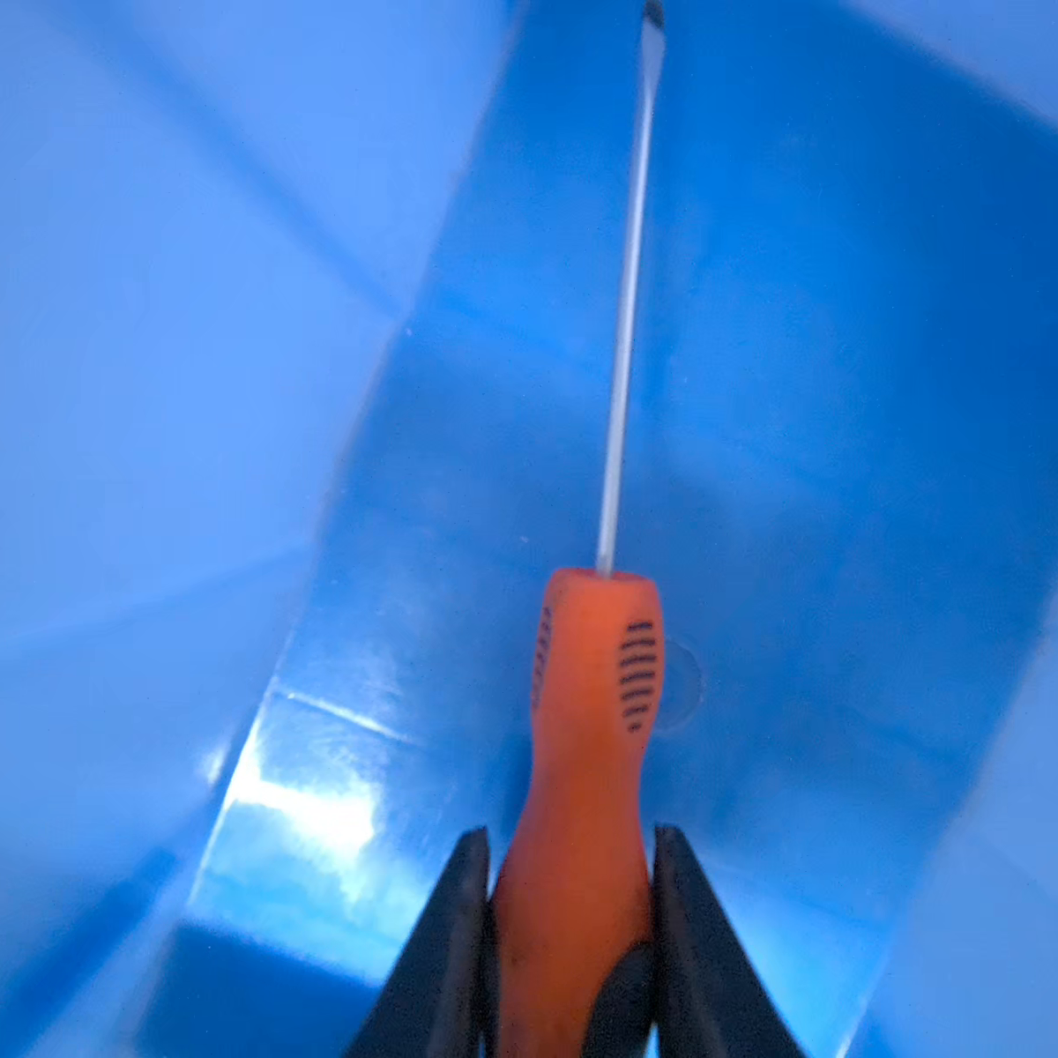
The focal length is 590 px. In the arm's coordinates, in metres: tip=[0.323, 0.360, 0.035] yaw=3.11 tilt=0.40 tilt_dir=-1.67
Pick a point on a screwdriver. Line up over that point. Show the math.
Screwdriver: at (569, 901)
Spot straight below the gripper: (565, 862)
Error right in the image: about 0.000 m
Error up in the image: about 0.009 m (as if seen from straight overhead; perspective puts the point's pixel below the landing spot)
Image right, in the arm's axes = (cos(yaw), sin(yaw)) = (cos(3.11), sin(3.11)) = (-1.000, 0.032)
Image up, in the arm's axes = (-sin(yaw), cos(yaw)) = (-0.032, -1.000)
Move = error right * image right + error up * image up = 0.000 * (-1.000, 0.032) + 0.009 * (-0.032, -1.000) = (0.000, -0.009) m
New position = tip + move = (0.323, 0.360) + (0.000, -0.009) = (0.323, 0.351) m
Distance to move = sqrt(0.000^2 + (-0.009)^2) = 0.009 m
Lined up before moving (within 0.02 m)? 0.009 < 0.02, so yes
